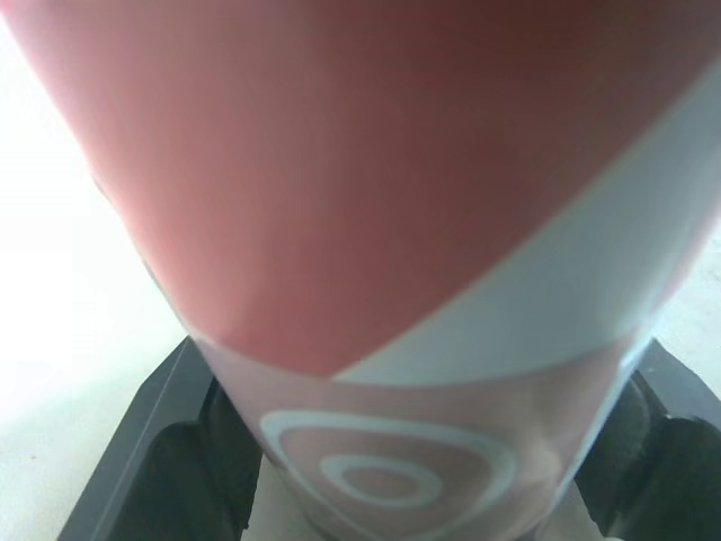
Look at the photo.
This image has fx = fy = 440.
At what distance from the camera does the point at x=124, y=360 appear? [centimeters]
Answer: Around 10.9 centimeters
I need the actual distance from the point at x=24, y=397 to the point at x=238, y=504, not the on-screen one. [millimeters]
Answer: Around 72 millimeters
